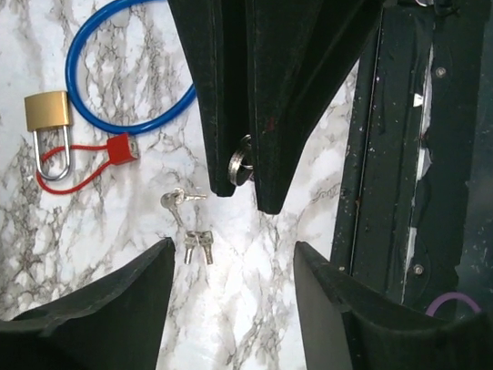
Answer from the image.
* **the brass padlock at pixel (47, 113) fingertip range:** 0.416 m
